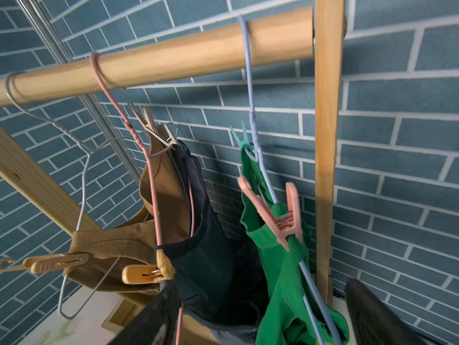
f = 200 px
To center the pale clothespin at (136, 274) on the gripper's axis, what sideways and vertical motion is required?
left: 10.6 cm and down: 5.8 cm
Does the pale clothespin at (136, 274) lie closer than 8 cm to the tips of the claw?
no
